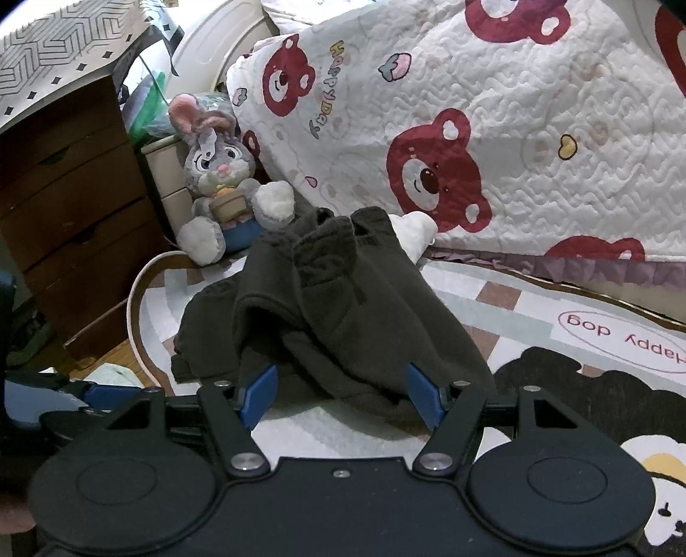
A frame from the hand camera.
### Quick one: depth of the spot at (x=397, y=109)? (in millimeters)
Roughly 532 millimeters from the viewpoint.

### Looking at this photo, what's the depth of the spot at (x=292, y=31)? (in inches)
33.4 inches.

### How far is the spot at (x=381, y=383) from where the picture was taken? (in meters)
Roughly 0.318 meters from the viewpoint.

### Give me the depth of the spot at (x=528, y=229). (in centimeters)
Approximately 48.4 centimeters.

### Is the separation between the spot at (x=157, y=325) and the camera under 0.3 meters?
Nope

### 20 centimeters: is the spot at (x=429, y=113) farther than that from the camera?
Yep

